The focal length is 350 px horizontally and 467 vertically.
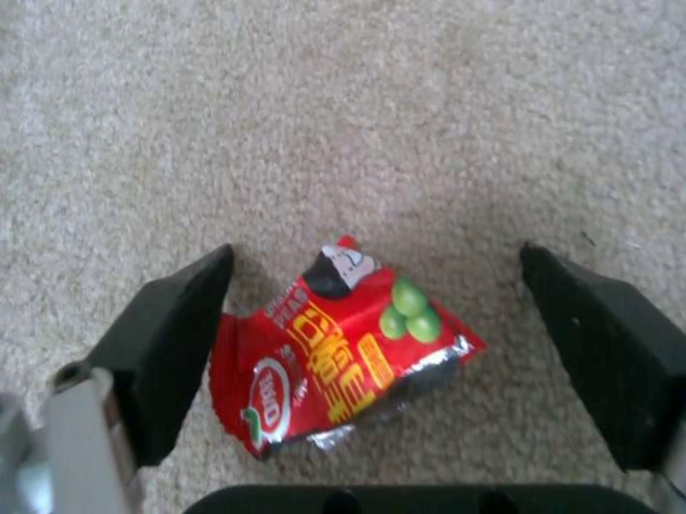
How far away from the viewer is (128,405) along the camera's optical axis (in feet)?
0.24

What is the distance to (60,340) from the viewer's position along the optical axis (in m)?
0.14

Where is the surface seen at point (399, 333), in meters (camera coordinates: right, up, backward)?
(0.017, -0.018, -0.106)

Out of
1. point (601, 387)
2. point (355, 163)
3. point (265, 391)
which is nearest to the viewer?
point (601, 387)

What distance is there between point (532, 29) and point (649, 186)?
0.202ft

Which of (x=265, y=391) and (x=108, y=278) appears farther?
(x=108, y=278)

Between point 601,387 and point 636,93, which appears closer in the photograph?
point 601,387

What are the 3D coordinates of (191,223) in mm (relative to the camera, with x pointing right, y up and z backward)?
(-62, 10, -141)

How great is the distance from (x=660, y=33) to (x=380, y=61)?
0.344 ft

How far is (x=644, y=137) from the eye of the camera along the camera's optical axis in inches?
4.95

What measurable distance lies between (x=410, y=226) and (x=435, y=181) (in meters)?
0.02

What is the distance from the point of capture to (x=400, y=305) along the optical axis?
108 mm

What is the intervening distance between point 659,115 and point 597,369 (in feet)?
0.29

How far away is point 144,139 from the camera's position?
150 mm

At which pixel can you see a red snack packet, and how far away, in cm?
[336,350], 10.7 cm

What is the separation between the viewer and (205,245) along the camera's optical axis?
0.14 m

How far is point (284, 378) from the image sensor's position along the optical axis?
0.356 feet

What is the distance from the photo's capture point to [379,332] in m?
0.11
